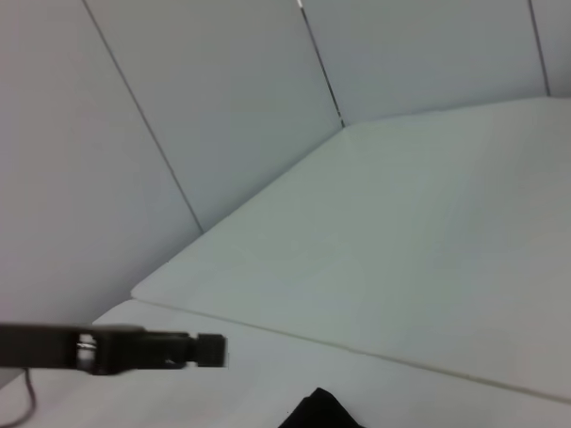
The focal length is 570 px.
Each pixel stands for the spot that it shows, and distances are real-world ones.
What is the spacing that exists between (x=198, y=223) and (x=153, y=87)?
0.225 meters

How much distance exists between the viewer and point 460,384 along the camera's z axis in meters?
0.426

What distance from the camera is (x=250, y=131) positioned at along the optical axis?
3.227 feet

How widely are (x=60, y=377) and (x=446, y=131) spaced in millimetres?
648

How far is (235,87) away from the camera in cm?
95.3

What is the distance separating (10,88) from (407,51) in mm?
601

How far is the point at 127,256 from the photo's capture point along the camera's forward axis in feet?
2.845

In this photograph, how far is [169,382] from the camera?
1.899 feet

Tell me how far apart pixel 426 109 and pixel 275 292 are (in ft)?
1.669

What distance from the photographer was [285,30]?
1007mm

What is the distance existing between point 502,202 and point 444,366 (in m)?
0.263

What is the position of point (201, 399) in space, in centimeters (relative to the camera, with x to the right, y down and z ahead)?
(-7.8, 17.3, 53.3)

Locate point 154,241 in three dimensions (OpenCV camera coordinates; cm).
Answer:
(-20.4, 4.3, 89.2)

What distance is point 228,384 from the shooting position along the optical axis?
536 mm

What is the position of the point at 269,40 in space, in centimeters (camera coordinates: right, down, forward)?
(-2.7, -29.8, 98.8)

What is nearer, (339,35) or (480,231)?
(480,231)

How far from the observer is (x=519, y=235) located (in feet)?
1.875

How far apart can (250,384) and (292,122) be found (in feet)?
2.011

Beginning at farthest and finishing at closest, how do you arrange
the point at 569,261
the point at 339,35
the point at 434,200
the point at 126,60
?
the point at 339,35, the point at 126,60, the point at 434,200, the point at 569,261

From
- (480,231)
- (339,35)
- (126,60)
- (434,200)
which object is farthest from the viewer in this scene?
(339,35)

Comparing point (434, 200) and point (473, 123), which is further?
point (473, 123)

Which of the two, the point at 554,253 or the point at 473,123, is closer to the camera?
the point at 554,253

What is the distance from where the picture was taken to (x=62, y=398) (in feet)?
2.070
